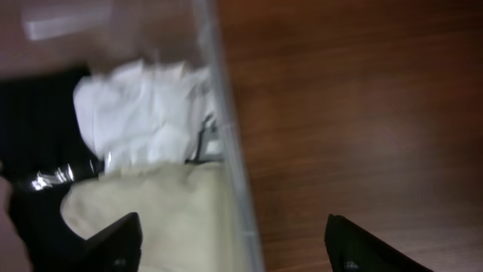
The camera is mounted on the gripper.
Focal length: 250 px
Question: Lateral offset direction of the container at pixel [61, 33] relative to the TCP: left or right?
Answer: Left

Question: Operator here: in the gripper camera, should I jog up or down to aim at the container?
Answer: Up

